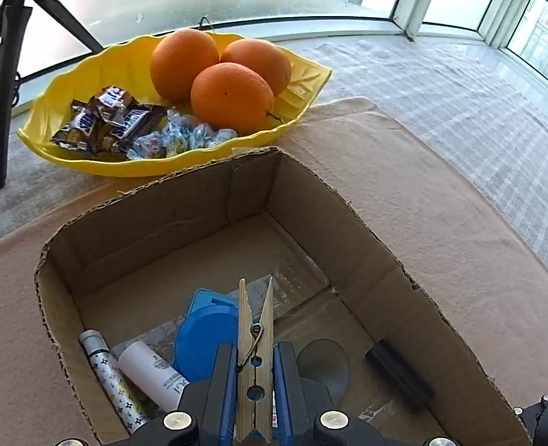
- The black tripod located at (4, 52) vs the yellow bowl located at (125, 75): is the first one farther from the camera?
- No.
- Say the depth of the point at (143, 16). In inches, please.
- 14.5 inches.
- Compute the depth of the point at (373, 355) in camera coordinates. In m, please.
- 0.199 metres.
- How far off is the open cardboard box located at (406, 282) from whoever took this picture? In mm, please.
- 184 millimetres.
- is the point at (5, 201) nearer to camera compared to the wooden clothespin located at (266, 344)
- No.
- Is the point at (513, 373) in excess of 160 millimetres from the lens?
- Yes.
